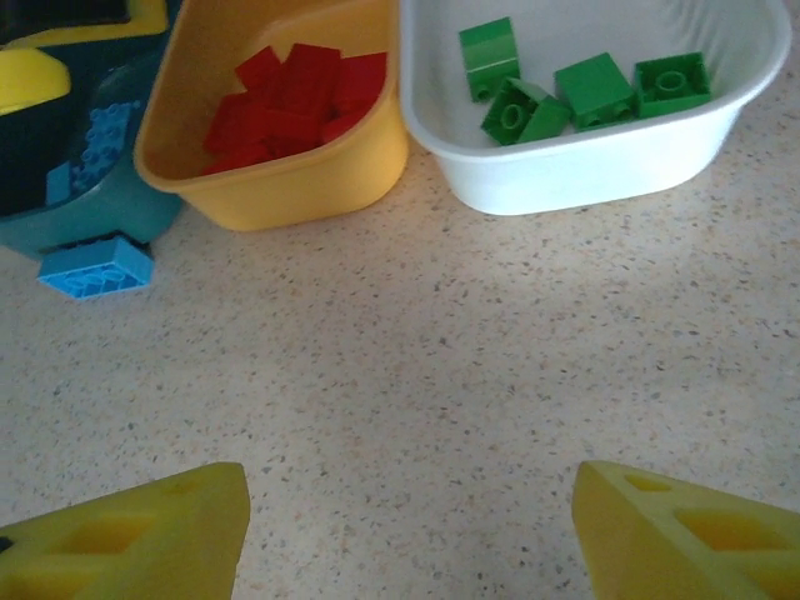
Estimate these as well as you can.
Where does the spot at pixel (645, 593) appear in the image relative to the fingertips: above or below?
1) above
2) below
2) below
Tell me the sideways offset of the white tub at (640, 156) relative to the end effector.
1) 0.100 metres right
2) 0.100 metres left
1) 0.100 metres right
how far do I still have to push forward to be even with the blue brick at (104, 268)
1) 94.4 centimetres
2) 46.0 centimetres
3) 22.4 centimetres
3) 22.4 centimetres
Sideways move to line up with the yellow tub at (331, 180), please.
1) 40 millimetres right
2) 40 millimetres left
2) 40 millimetres left
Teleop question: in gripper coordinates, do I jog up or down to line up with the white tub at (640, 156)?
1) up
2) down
1) up
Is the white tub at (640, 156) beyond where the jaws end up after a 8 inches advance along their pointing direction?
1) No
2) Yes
1) No
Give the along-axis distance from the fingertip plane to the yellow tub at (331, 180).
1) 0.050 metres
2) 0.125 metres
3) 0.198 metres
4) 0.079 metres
3) 0.198 metres
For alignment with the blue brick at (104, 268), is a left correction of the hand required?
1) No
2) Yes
2) Yes
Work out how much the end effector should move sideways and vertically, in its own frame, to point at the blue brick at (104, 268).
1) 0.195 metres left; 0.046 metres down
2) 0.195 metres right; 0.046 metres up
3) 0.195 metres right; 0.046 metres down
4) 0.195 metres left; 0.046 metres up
1) 0.195 metres left; 0.046 metres down
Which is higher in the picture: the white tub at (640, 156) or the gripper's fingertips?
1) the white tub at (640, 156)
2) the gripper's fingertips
1) the white tub at (640, 156)
